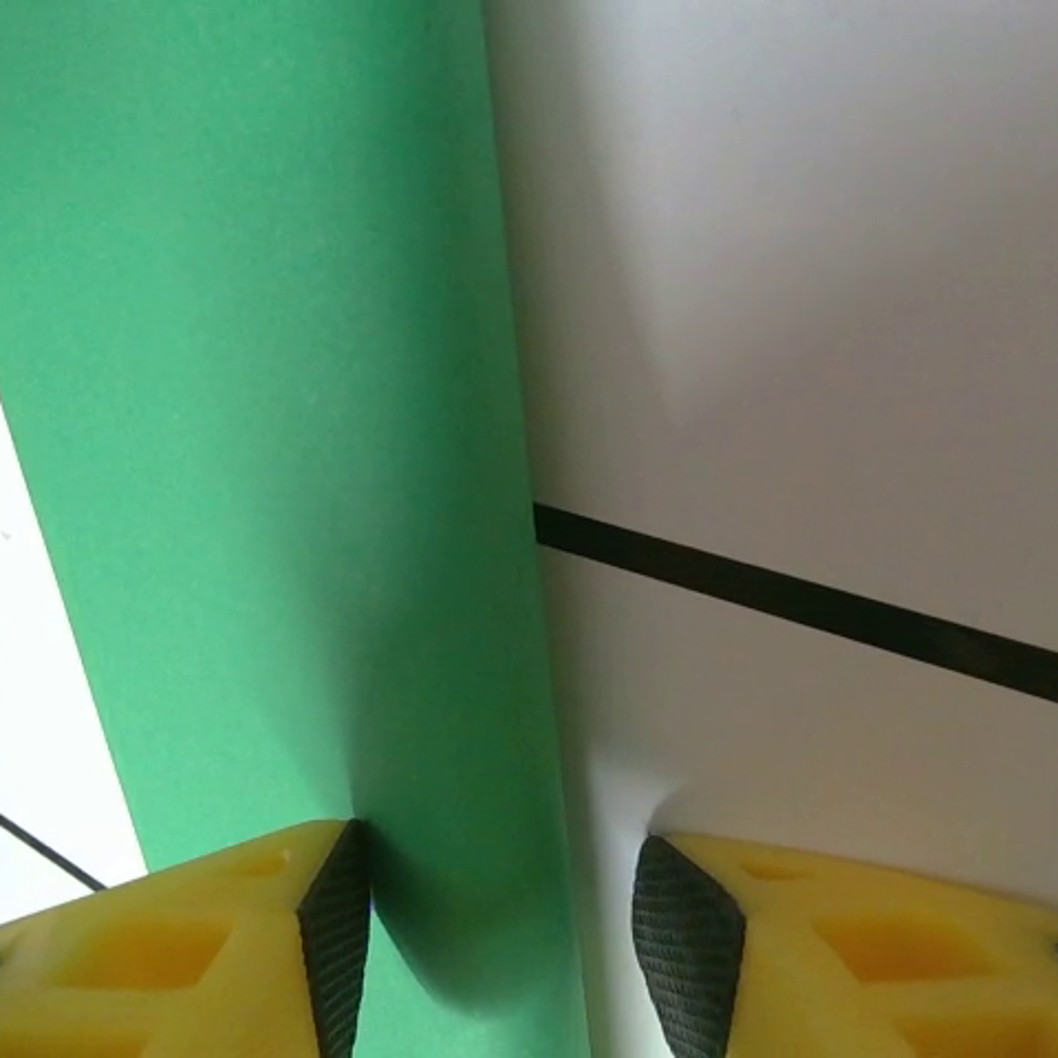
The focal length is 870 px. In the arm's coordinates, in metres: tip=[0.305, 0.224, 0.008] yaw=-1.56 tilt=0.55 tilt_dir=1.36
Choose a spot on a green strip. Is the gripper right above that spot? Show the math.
Green strip: pixel (223, 208)
Spot straight below the gripper: (523, 859)
Error right in the picture ≈ -0.017 m
Error up in the picture ≈ 0.066 m
Picture right, in the arm's axes = (cos(yaw), sin(yaw)) = (cos(-1.56), sin(-1.56)) = (0.011, -1.000)
Picture up, in the arm's axes = (-sin(yaw), cos(yaw)) = (1.000, 0.011)
Move = error right · picture right + error up · picture up = -0.017 · (0.011, -1.000) + 0.066 · (1.000, 0.011) = (0.066, 0.018) m
Goal = tip + move = (0.305, 0.224) + (0.066, 0.018) = (0.371, 0.242) m
Distance to move = √(0.066² + 0.018²) = 0.068 m
Lined up (within 0.02 m)? 0.068 ≥ 0.02, so no
